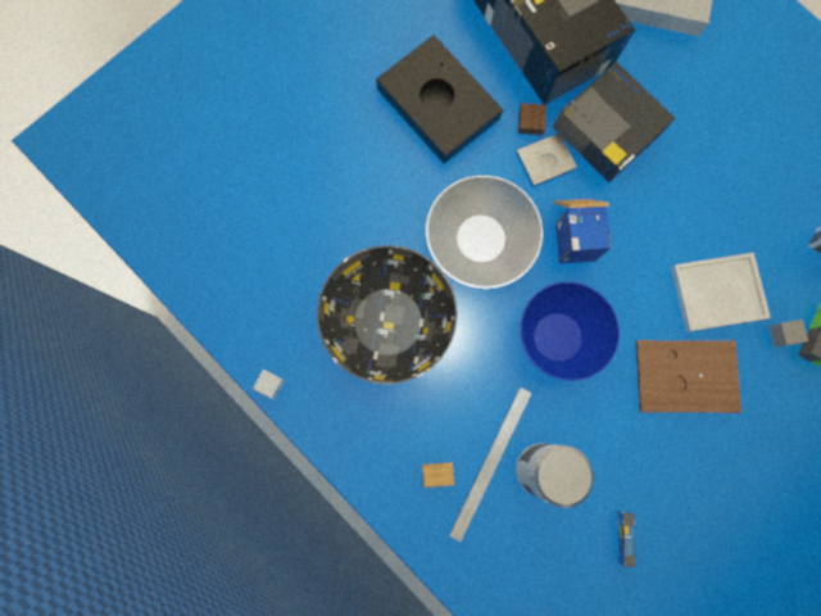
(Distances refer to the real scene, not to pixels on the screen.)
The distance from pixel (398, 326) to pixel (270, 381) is 17.8 cm.
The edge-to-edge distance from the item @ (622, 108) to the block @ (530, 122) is 1.3 cm.
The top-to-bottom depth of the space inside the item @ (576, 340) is 6.0 cm.
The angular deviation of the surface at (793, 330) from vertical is 90 degrees.
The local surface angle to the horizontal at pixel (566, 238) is 89 degrees.
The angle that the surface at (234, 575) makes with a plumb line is 0 degrees.
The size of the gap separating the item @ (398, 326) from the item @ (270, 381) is 7.6 cm.
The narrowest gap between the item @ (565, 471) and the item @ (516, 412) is 2.1 cm.
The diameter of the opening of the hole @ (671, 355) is 1.4 cm.
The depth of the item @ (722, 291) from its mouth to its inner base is 0.9 cm.
